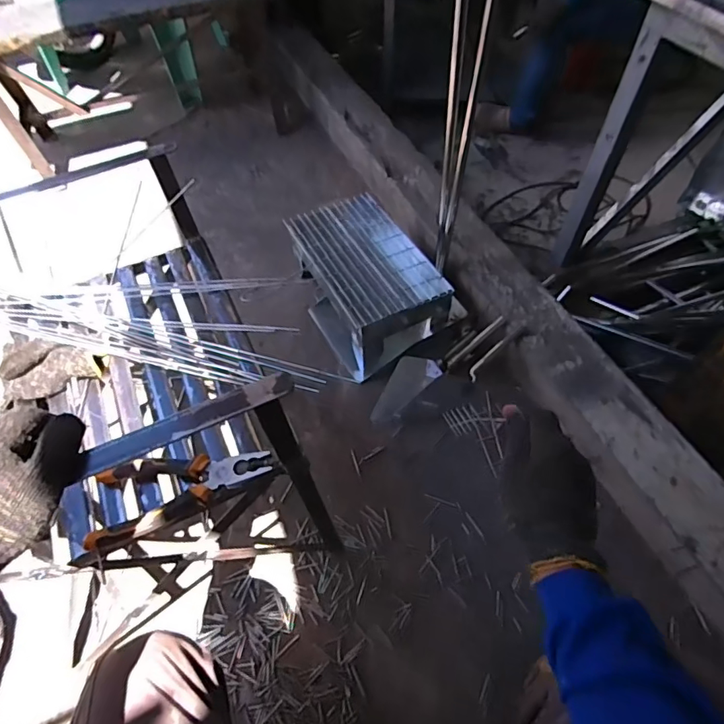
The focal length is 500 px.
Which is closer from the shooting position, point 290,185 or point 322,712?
point 322,712

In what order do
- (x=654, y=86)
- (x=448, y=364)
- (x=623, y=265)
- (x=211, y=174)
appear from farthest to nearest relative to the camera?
(x=654, y=86) → (x=211, y=174) → (x=623, y=265) → (x=448, y=364)

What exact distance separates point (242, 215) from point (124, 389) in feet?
3.45

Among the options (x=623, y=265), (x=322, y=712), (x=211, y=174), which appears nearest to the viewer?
(x=322, y=712)

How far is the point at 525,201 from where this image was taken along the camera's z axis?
1.93 metres

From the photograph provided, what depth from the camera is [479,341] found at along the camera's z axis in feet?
3.63

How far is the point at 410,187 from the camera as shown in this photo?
1388mm

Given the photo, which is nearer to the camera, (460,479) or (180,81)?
(460,479)

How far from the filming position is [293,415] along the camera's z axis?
1.06m

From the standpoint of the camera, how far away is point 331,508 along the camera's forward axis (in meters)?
0.94

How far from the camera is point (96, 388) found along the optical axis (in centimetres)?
62.6

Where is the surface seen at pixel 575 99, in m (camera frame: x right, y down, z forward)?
(0.848, -1.045, 1.983)

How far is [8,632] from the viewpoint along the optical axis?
2.709 ft

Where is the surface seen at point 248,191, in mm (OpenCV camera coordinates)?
(-364, -546, 1593)

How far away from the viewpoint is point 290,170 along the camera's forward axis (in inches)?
63.76

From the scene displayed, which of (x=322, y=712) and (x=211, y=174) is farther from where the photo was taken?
(x=211, y=174)

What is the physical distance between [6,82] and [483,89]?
5.647 feet

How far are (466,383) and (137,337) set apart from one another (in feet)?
2.10

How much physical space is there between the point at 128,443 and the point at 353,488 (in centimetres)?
62.7

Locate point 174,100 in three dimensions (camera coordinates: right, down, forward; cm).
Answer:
(-67.7, -94.2, 179.5)

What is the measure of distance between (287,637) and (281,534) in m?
0.17

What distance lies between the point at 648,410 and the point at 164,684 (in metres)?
0.91

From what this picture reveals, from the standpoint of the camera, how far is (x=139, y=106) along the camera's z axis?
5.960 ft
